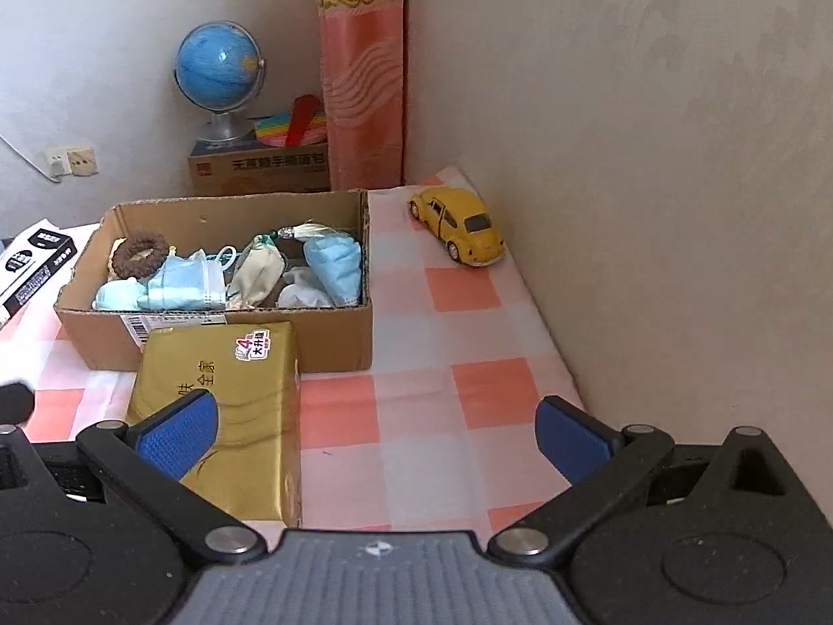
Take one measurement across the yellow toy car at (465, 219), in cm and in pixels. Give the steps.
True span: about 5.3 cm
Endpoints: (441, 242), (483, 202)
Apparent span = sqrt((483 - 441)^2 + (242 - 202)^2) = 58 px
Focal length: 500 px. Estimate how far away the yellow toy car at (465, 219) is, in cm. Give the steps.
Depth = focal length * true span / apparent span = 500 * 5.3 / 58 = 45.7 cm
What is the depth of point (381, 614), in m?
0.04
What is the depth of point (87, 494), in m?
0.07
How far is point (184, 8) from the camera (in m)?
1.03
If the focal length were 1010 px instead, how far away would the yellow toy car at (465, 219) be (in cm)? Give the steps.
Depth = focal length * true span / apparent span = 1010 * 5.3 / 58 = 92.3 cm
